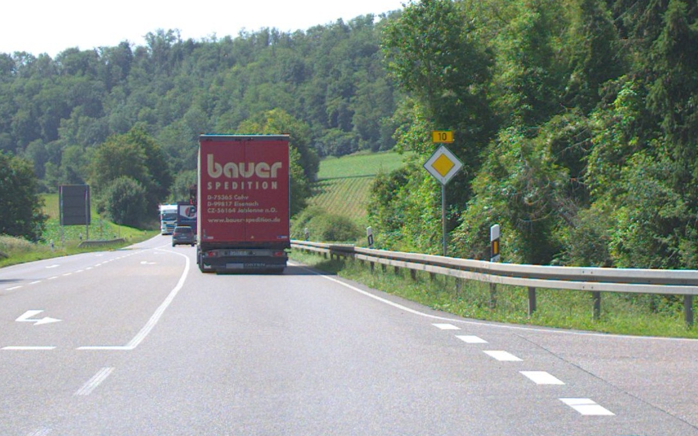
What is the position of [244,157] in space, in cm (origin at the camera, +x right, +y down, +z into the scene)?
(-291, -168, 6253)

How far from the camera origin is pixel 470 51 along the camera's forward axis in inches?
2673

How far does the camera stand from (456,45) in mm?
68445

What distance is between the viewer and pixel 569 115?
66.4 metres

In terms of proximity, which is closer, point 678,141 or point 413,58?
point 678,141

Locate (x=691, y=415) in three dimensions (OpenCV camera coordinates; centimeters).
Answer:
(251, 144, 1643)

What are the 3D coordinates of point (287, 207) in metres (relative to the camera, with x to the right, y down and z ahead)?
(-1.72, -0.30, 62.64)

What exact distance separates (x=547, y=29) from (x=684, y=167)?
25381mm

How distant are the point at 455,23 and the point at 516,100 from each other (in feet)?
10.3

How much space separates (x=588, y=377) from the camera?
20041mm

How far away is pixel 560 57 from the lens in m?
67.0

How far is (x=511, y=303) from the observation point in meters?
32.1

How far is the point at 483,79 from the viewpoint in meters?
68.8

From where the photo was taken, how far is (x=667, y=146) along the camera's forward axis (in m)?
44.6

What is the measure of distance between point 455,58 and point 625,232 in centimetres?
2037

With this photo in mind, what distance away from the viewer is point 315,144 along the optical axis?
206 ft

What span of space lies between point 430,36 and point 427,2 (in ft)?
4.71

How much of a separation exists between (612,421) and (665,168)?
26829mm

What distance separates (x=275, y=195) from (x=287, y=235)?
117 centimetres
